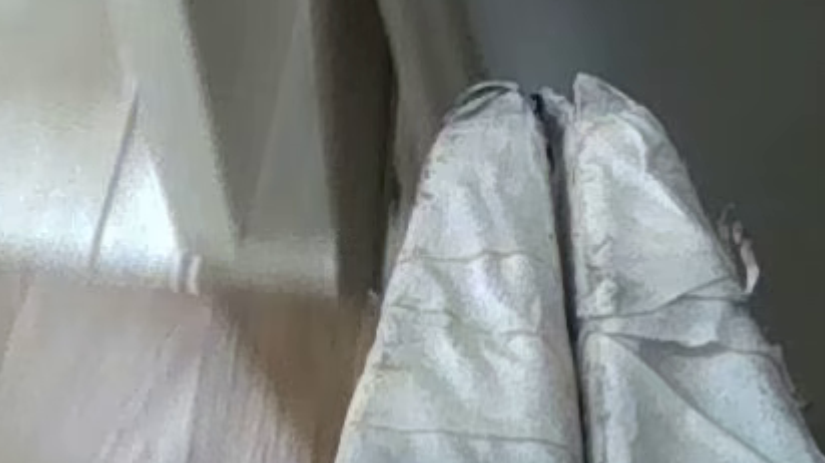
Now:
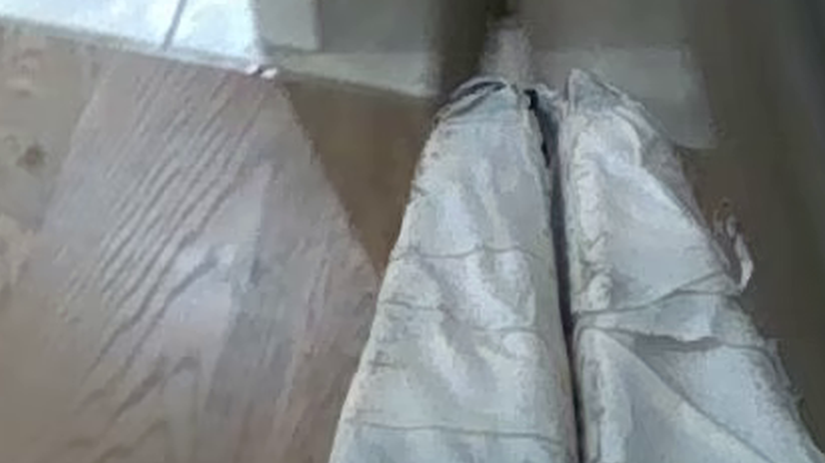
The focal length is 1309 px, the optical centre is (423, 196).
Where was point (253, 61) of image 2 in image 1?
[175, 258]
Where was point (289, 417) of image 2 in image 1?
out of view
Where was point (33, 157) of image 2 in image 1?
out of view
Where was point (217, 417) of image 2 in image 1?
out of view
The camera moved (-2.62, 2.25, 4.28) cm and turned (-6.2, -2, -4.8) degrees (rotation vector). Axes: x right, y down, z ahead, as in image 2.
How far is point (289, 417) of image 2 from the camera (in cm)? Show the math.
In image 1: out of view, so can't triangulate
Depth by eye ~ 75.6 cm
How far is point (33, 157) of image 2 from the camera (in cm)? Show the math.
In image 1: out of view, so can't triangulate
Depth by eye ~ 82.5 cm
